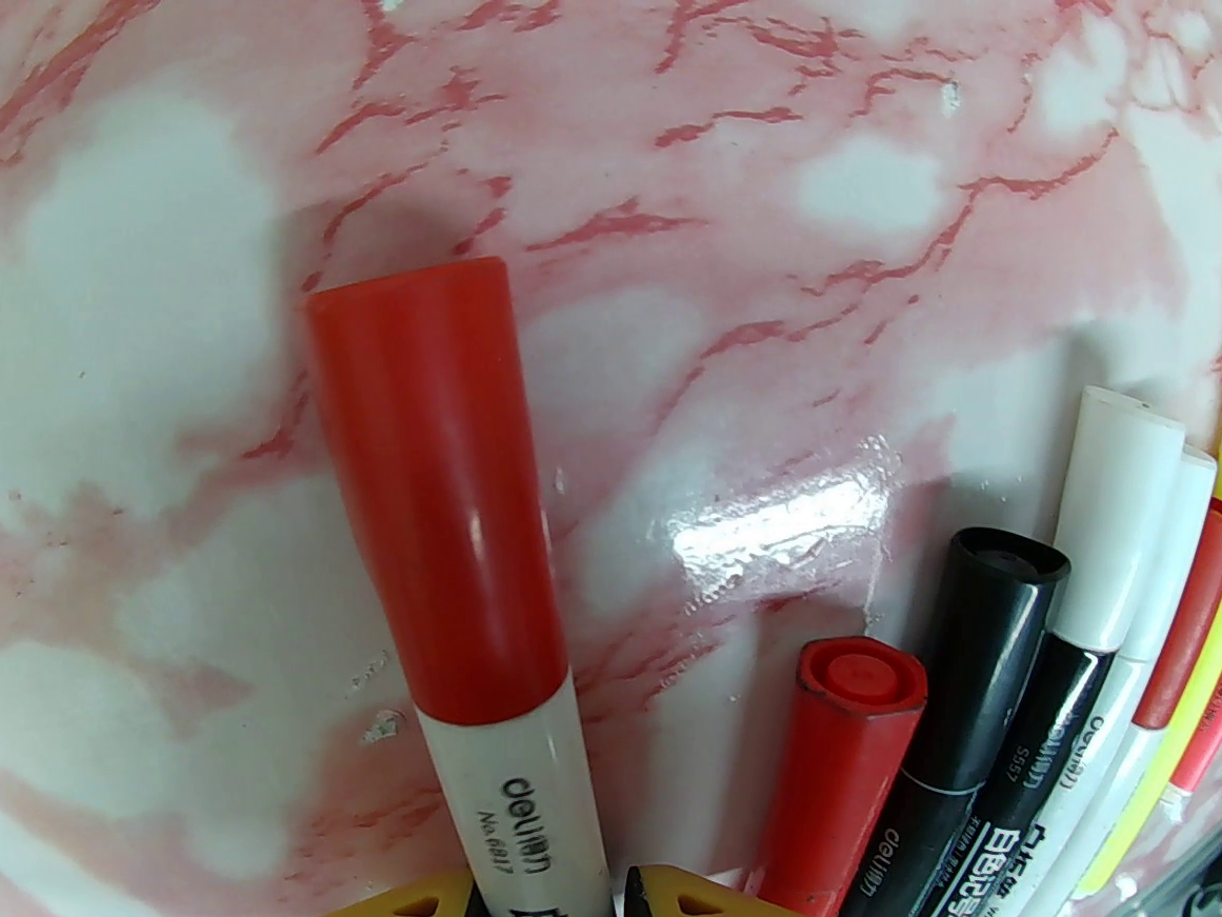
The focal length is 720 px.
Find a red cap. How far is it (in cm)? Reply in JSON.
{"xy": [418, 376], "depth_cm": 4.9}
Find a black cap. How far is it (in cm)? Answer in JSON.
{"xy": [1002, 581], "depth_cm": 6.6}
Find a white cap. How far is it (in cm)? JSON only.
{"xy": [1124, 455], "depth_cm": 6.2}
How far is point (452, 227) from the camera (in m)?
0.06
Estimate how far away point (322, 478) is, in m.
0.07
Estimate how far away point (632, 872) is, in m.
0.09
